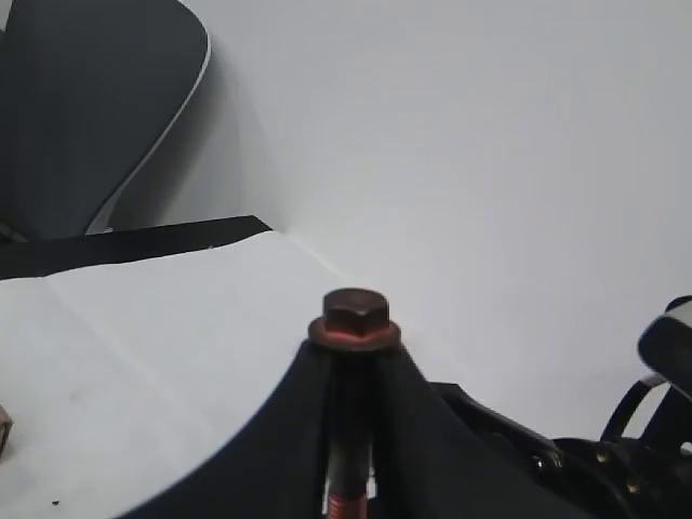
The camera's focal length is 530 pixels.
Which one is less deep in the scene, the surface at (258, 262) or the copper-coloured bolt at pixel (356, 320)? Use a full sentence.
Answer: From the camera's viewpoint, the closer of the surface at (258, 262) and the copper-coloured bolt at pixel (356, 320) is the copper-coloured bolt at pixel (356, 320).
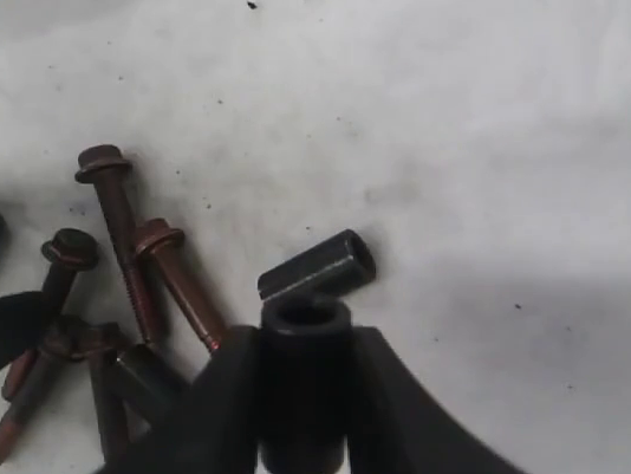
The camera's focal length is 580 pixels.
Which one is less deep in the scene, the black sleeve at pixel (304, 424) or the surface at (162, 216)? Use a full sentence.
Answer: From the camera's viewpoint, the closer of the black sleeve at pixel (304, 424) and the surface at (162, 216) is the black sleeve at pixel (304, 424).
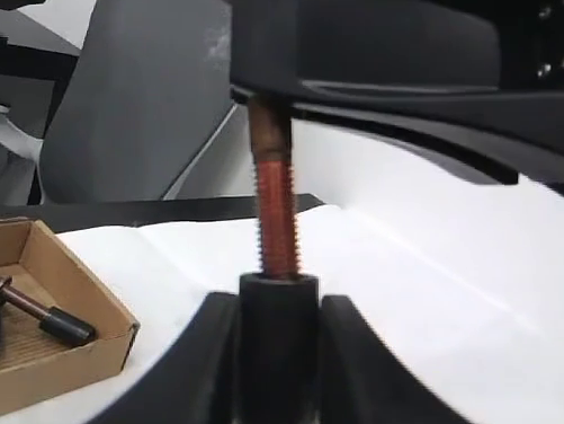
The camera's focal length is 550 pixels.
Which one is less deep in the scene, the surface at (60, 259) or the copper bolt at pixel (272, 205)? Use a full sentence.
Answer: From the camera's viewpoint, the closer of the surface at (60, 259) and the copper bolt at pixel (272, 205) is the copper bolt at pixel (272, 205).
